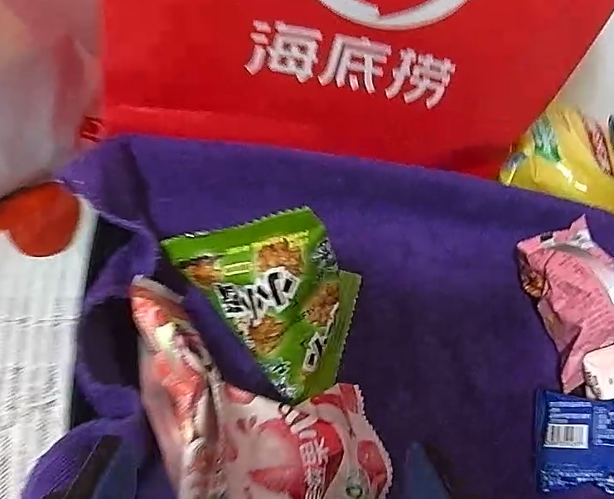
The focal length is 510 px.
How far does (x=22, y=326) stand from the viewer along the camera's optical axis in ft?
0.65

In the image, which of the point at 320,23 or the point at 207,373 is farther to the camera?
the point at 320,23

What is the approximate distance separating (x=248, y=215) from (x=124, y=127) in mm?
76

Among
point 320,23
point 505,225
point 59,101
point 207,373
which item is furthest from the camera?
point 505,225

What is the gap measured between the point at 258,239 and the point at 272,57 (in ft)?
0.29

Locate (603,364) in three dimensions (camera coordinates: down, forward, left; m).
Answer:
(0.055, 0.233, -0.159)

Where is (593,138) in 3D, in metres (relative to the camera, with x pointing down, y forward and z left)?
(-0.092, 0.349, -0.224)

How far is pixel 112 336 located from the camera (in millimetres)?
174

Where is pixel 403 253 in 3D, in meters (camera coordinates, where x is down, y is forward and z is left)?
(0.001, 0.272, -0.052)

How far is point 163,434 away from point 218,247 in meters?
0.07

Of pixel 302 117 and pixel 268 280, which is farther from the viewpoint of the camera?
pixel 302 117

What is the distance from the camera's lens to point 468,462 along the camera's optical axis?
21.0 cm

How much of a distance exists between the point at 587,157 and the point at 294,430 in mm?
296

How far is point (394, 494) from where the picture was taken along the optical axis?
0.632 ft

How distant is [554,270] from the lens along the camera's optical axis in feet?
0.85

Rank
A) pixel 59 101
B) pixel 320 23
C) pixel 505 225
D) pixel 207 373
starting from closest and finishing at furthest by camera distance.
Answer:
1. pixel 207 373
2. pixel 320 23
3. pixel 59 101
4. pixel 505 225

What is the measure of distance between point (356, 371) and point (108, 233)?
124 mm

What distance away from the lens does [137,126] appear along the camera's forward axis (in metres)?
0.23

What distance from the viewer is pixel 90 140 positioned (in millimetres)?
267

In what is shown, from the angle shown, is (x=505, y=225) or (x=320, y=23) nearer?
(x=320, y=23)

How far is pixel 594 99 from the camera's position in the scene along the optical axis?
15.54 inches

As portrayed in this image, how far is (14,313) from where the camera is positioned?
0.20m

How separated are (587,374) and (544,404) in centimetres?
3.1
